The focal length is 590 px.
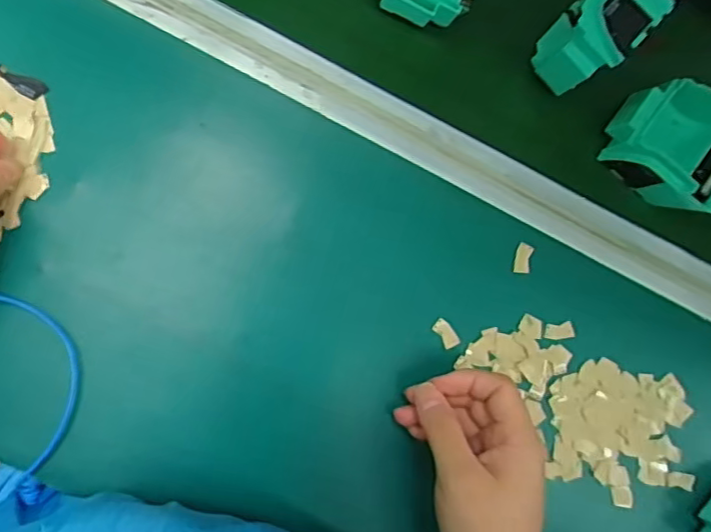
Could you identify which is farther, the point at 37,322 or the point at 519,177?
the point at 519,177

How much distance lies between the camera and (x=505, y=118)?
1.434ft

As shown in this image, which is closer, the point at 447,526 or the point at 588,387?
the point at 447,526

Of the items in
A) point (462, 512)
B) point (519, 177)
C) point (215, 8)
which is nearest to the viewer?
point (462, 512)

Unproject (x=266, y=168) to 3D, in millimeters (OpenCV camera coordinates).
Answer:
(-106, -116, 696)

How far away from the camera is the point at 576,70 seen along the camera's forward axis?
0.395m

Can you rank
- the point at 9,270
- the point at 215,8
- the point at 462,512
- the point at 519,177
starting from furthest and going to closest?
the point at 9,270
the point at 519,177
the point at 215,8
the point at 462,512

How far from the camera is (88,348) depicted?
2.261 feet

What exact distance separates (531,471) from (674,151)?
0.245m

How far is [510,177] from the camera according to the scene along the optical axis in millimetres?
435

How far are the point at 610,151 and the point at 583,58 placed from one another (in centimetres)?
7.7

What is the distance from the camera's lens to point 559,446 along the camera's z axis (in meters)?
0.426

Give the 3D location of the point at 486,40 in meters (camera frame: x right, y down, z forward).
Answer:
(0.091, -0.159, 0.427)

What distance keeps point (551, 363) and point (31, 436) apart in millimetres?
343

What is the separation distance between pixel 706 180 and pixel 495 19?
17.7 centimetres

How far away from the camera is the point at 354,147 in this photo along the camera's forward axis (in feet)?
2.027

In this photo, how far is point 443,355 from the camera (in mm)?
416

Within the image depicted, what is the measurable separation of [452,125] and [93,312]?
50.6cm

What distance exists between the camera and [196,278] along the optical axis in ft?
2.346

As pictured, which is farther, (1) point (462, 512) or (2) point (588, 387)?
(2) point (588, 387)

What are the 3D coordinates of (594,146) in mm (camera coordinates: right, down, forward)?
(178, -91, 469)

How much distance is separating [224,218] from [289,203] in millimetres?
93

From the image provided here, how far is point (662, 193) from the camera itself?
0.423 meters
